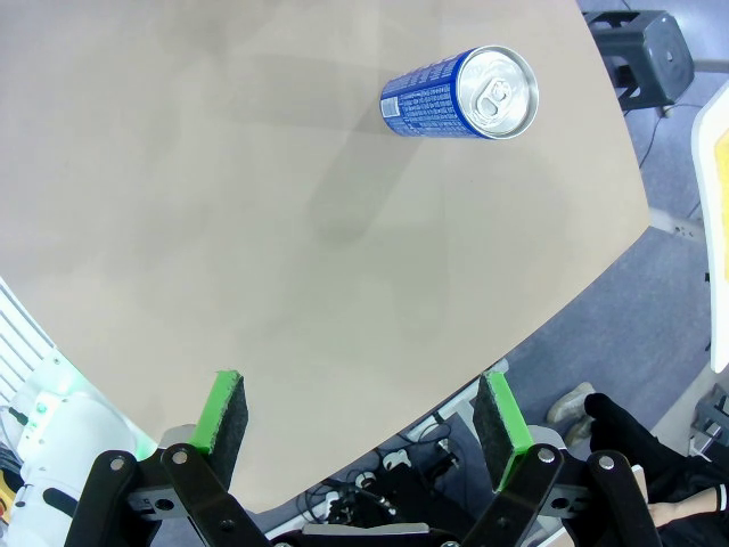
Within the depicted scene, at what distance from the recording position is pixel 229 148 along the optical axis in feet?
0.948

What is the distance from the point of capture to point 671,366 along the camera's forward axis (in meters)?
2.030

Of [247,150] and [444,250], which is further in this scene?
[444,250]

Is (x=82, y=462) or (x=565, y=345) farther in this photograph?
(x=565, y=345)

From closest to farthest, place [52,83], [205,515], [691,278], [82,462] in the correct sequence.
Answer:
[205,515] → [52,83] → [82,462] → [691,278]

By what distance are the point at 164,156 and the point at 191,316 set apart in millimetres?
132

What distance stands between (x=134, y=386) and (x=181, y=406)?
48 millimetres

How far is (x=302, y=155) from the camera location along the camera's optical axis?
12.03 inches

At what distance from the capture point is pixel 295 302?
34.3 cm

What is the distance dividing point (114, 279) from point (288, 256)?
5.87 inches

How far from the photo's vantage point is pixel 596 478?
8.0cm

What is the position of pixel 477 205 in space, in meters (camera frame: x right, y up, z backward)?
(0.099, 0.069, -0.358)

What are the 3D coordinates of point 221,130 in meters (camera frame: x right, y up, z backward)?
(-0.109, 0.114, -0.282)

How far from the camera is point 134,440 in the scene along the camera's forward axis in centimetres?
47.2

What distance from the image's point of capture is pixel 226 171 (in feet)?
0.963

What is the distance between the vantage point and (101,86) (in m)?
0.243

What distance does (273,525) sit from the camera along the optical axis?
157.0cm

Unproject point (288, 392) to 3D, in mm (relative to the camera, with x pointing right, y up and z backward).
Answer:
(-73, -103, -370)

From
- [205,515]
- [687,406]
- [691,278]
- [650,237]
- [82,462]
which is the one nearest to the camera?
[205,515]

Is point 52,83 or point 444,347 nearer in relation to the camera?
point 52,83

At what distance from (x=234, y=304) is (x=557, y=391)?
1.814m

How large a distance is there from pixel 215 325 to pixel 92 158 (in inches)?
6.78
